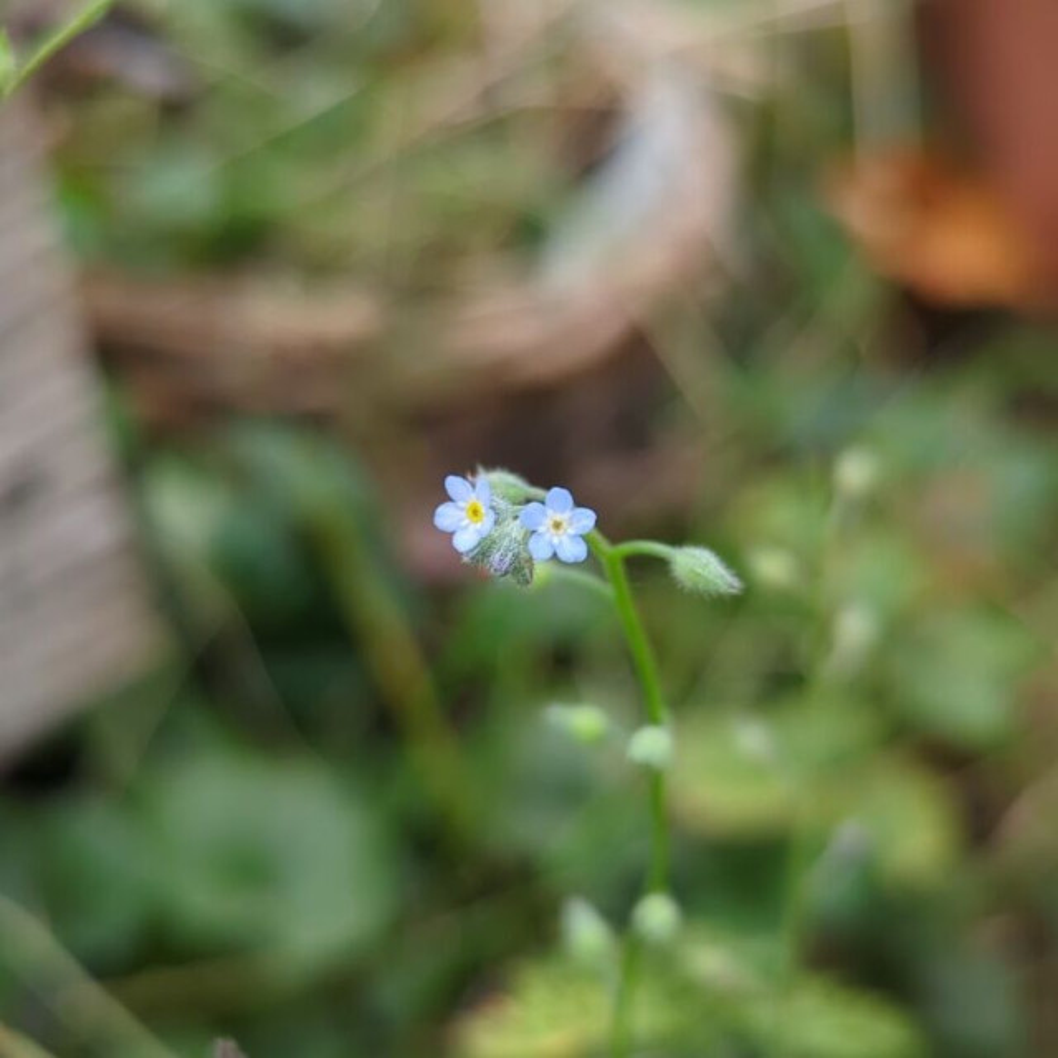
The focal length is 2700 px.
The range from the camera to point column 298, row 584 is 28.1 cm.
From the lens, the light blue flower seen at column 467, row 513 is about 16.8 cm away.
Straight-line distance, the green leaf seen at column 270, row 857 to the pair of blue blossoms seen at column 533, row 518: 11.1 cm.
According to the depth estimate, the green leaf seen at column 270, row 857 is 26.4 cm from the camera.
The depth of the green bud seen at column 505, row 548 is 16.1 cm.
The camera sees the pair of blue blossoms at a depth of 16.2 cm.
